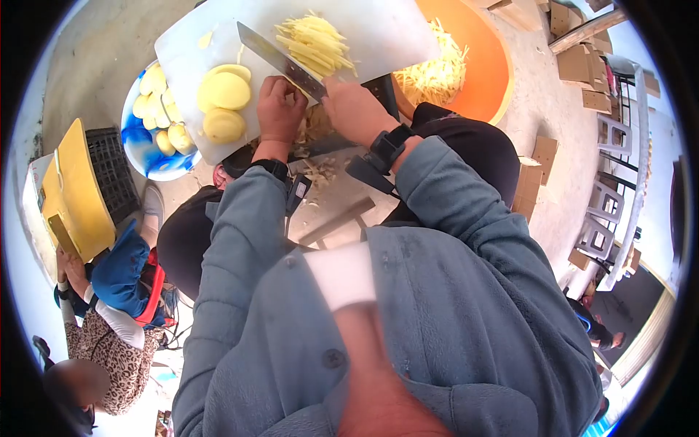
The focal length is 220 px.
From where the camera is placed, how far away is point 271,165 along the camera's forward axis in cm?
31.5

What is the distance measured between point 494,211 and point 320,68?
0.37 meters

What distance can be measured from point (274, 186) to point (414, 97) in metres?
0.59

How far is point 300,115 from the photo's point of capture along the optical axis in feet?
1.13

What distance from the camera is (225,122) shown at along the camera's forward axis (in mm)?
341

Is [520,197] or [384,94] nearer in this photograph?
[384,94]

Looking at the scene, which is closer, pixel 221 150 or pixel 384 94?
pixel 221 150

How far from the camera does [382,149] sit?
268 millimetres

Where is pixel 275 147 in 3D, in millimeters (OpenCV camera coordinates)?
(-113, -104, 335)

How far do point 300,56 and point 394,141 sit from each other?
25.8 centimetres

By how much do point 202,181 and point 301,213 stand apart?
1.192 ft

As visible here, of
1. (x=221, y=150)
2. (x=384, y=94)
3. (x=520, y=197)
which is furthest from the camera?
(x=520, y=197)

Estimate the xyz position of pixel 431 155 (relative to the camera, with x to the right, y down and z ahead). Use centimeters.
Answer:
(10.4, -6.9, 25.3)

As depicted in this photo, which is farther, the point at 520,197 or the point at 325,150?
the point at 520,197

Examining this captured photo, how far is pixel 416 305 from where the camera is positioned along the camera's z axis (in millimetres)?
150

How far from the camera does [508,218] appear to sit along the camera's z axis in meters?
0.21

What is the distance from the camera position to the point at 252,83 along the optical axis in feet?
1.10

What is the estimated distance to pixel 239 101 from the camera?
0.33 m

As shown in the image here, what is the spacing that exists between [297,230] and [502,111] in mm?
803

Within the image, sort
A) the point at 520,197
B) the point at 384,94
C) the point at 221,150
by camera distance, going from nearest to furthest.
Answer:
the point at 221,150, the point at 384,94, the point at 520,197

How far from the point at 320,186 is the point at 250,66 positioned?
44.5 centimetres

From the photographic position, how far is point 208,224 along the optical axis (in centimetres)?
26.7

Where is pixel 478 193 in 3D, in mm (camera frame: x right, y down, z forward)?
(163, -23, 241)
